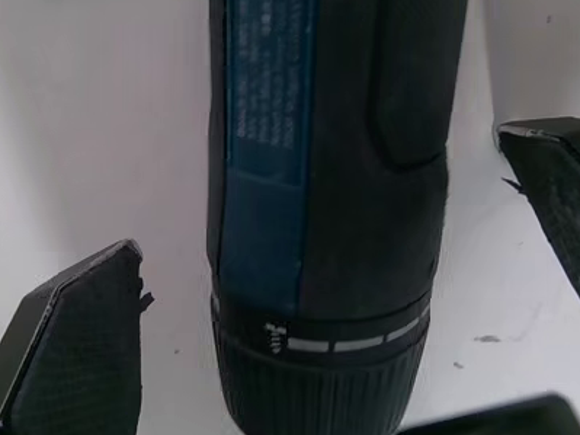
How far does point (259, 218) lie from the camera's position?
85mm

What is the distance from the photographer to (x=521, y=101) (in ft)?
0.340

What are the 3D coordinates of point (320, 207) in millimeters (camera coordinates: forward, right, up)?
(82, 4, 2)

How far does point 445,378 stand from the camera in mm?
125

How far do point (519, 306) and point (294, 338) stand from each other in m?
0.048

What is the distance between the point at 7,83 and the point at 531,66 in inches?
4.38

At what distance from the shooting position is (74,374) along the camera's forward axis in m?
0.078

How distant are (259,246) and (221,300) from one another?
1.6cm

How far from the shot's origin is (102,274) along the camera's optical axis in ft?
0.307

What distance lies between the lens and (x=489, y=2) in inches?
3.86

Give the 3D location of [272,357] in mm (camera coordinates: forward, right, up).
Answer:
(97, -3, -23)

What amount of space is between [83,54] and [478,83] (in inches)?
3.17

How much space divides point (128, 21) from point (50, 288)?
0.190 feet

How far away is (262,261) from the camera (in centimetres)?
8.8

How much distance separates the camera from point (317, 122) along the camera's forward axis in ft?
0.251

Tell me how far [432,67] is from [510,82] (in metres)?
0.033

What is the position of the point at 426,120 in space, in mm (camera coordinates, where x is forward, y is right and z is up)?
(80, 19, 14)

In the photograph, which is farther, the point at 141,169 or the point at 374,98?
the point at 141,169

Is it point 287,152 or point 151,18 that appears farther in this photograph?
point 151,18

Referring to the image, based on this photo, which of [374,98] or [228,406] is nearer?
[374,98]

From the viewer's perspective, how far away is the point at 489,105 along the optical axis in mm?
105
